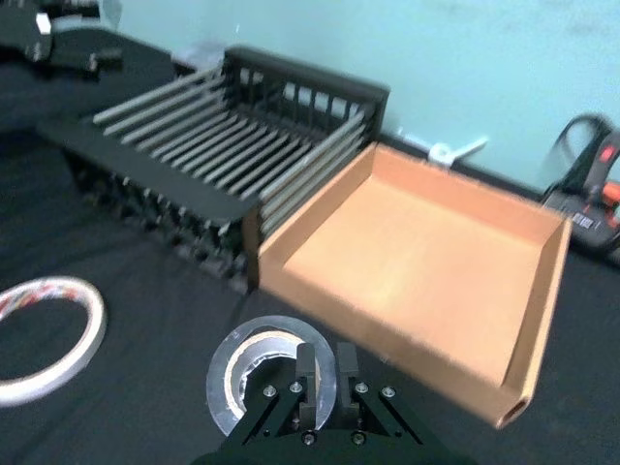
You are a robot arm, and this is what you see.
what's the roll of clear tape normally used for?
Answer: sticking or sealing things
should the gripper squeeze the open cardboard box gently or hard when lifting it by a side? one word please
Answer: gently
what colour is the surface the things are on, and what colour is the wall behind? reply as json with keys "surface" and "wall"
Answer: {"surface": "black", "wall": "light blue"}
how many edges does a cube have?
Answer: twelve edges
Which one is closer to the lens, point x=317, y=20 or the brown box near x=425, y=276, in this image? Answer in JSON.
Answer: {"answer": "brown box near x=425, y=276"}
